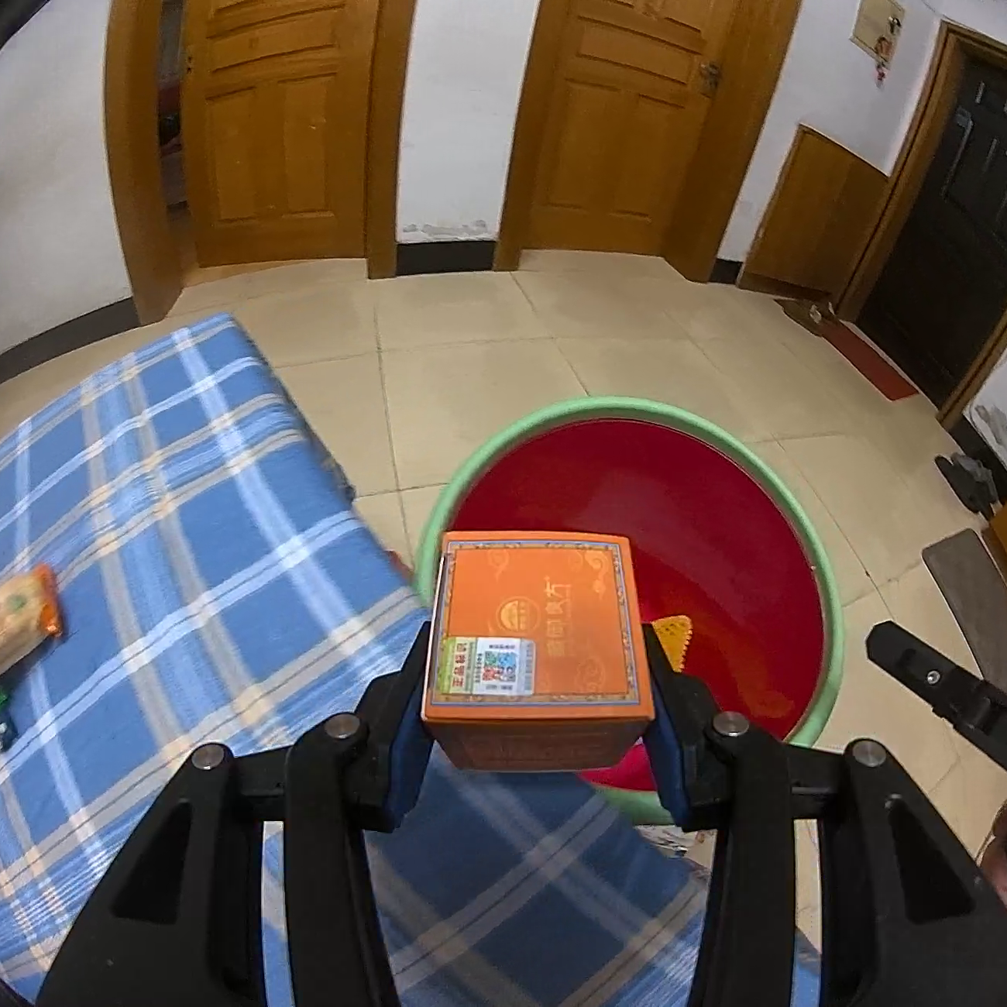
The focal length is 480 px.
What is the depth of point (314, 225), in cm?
139.1
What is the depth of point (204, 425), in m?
0.214
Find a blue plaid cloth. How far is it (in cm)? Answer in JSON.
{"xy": [163, 503], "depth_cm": 17.9}
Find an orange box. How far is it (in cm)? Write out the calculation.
Pixel: (540, 620)
Endpoints: (429, 649), (646, 652)
Size in pixels = √((646 - 429)² + (652 - 649)²) = 217 px
Actual size ≈ 4.3 cm
Distance from the camera = focal length × actual size / size in pixels = 480 × 4.3 / 217 = 9.5 cm
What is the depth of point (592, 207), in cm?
169.1
